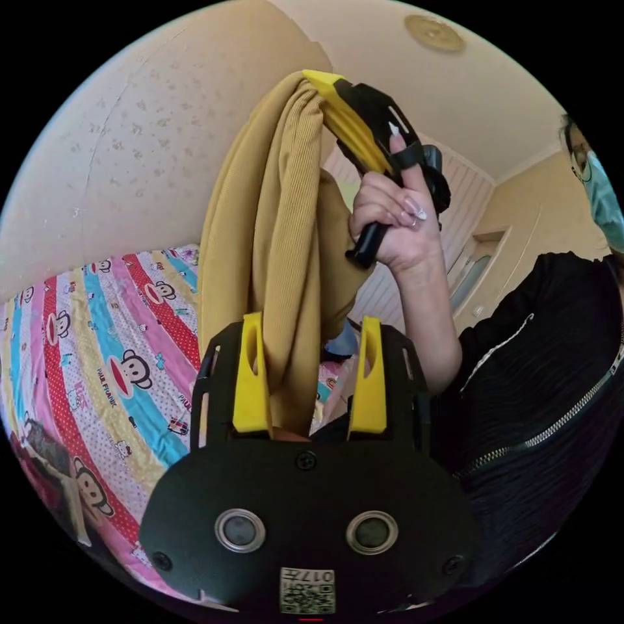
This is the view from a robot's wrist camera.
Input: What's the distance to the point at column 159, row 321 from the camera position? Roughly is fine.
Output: The point at column 159, row 321 sits about 552 mm away.
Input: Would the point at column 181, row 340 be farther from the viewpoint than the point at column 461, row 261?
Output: No
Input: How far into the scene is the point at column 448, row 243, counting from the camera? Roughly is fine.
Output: Estimated at 1566 mm.
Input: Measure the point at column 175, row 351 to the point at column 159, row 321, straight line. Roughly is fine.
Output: Looks like 166 mm.
